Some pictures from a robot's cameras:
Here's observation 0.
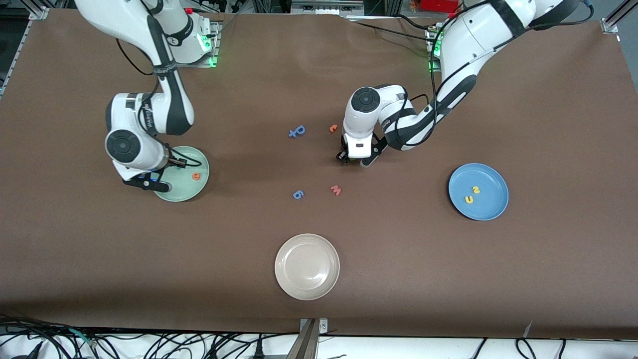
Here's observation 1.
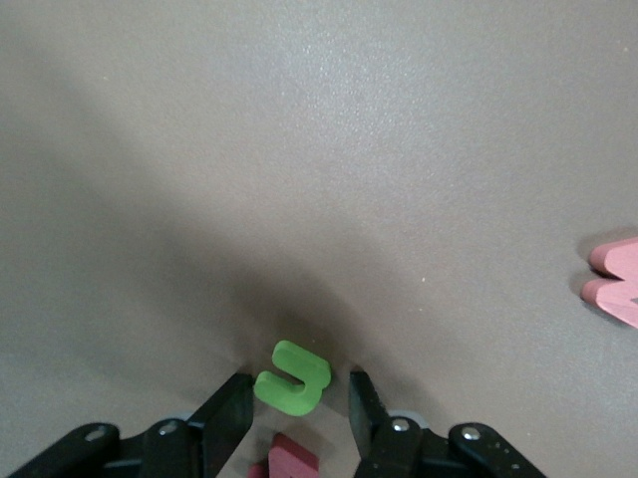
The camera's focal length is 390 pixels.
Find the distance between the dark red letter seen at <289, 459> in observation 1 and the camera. 6.0 inches.
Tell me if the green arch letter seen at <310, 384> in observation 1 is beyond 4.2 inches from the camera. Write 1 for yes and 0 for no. 1
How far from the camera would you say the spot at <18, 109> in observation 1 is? 5.4 inches.
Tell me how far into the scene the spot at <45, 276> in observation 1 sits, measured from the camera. 5.7 inches.
